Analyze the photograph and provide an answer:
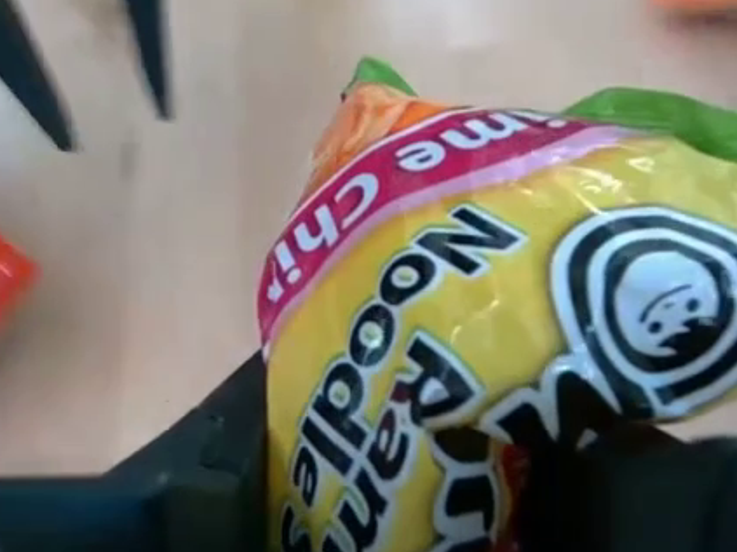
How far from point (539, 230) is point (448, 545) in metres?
0.037

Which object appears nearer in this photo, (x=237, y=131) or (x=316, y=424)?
(x=316, y=424)

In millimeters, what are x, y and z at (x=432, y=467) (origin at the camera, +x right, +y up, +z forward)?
(7, -21, 62)

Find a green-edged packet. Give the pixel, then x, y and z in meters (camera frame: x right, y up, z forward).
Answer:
(516, 375), at (0.016, -0.011, 0.063)

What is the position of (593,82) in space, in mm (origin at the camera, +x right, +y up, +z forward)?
(85, 74, 222)

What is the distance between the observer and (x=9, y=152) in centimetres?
22.4

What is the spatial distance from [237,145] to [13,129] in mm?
104

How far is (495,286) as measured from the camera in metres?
0.067

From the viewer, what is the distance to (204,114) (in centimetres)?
22.6

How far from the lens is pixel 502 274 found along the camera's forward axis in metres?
0.067

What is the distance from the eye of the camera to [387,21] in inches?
9.44

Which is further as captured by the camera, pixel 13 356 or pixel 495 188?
pixel 13 356

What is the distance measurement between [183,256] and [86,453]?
0.245 feet

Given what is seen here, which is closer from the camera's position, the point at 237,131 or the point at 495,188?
the point at 495,188

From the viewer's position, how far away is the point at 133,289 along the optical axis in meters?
0.198

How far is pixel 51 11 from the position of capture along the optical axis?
25.4cm

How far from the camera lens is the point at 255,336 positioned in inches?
7.45

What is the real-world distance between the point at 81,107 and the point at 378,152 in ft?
0.663
